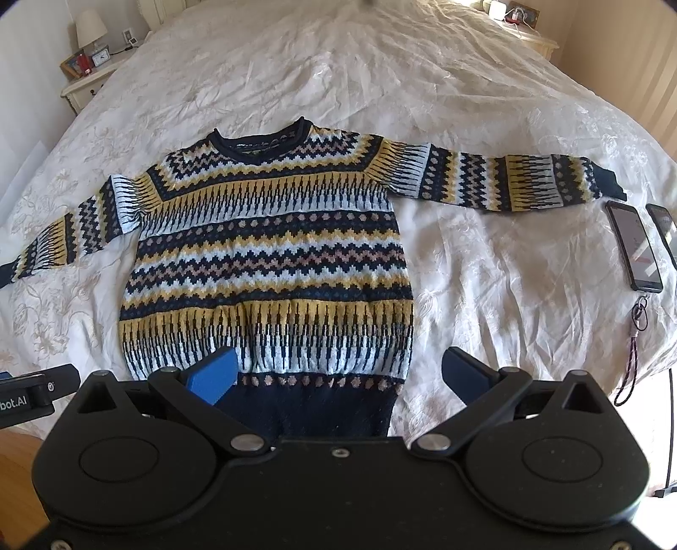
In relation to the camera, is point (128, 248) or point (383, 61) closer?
point (128, 248)

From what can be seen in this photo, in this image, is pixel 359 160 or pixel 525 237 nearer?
pixel 525 237

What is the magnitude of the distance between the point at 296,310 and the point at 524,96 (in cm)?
61.7

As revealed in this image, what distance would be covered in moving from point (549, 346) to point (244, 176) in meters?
0.506

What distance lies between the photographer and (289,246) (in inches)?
15.80

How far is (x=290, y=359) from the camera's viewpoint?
339 mm

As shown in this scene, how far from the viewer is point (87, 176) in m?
0.485

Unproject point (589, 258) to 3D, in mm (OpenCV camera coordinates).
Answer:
(337, -26, 335)

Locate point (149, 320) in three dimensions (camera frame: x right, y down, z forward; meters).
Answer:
(-0.238, 0.053, 0.337)

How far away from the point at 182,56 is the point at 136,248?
31.75 inches

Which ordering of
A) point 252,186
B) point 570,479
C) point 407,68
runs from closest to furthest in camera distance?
1. point 570,479
2. point 252,186
3. point 407,68

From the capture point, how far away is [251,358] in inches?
13.21

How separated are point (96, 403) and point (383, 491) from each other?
83 millimetres

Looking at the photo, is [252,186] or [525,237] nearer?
[525,237]

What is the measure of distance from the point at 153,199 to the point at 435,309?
1.545 feet

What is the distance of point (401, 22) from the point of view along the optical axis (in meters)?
0.869

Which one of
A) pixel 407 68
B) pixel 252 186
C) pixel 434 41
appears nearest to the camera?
pixel 252 186

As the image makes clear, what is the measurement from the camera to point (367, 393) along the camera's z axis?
1.092 ft

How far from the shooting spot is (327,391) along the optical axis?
33.4cm

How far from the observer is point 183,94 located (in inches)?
24.40

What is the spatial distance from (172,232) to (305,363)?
0.911 ft

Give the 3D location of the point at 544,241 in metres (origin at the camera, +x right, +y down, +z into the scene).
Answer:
(0.281, -0.050, 0.373)

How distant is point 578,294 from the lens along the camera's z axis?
0.330 meters
